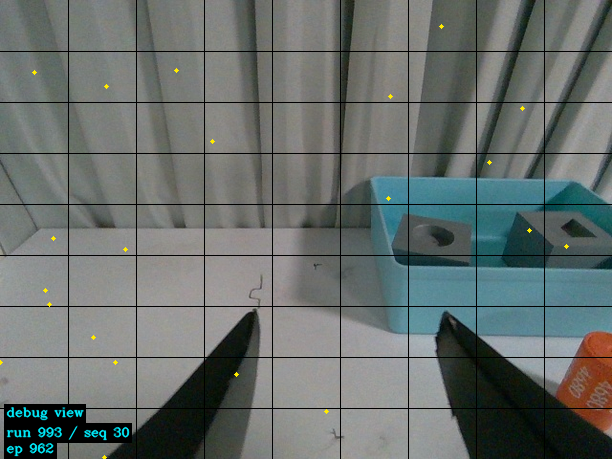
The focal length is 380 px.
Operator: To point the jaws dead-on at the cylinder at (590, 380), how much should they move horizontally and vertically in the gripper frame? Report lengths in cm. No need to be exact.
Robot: 23 cm to the right and 20 cm down
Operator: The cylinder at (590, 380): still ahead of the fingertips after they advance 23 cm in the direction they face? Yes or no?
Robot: no
